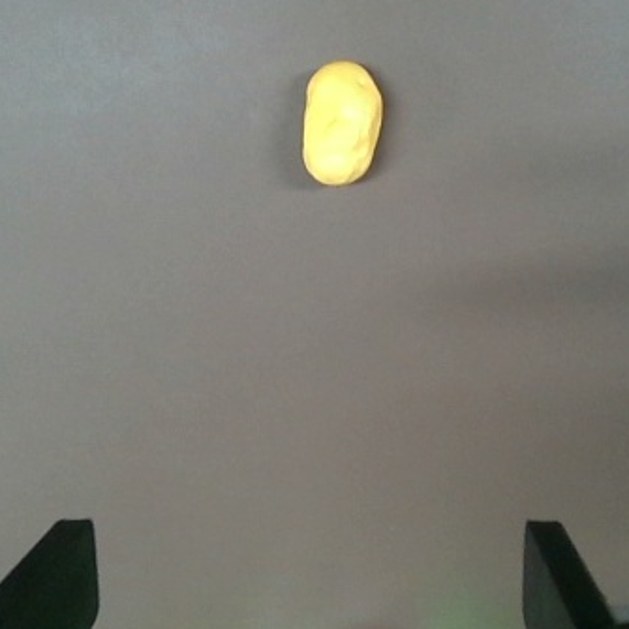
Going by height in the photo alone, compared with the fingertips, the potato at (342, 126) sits higher.
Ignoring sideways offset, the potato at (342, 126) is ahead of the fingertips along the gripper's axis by 14.6 in.
